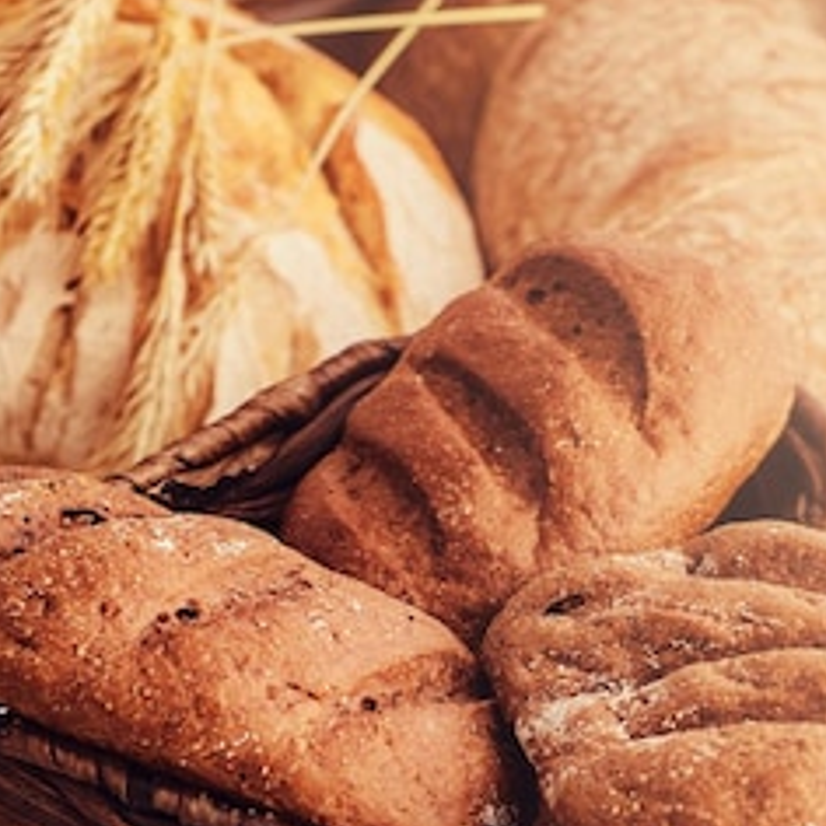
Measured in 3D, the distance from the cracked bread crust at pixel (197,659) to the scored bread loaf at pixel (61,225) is 0.280 metres.
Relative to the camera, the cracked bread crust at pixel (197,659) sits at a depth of 0.858 metres.
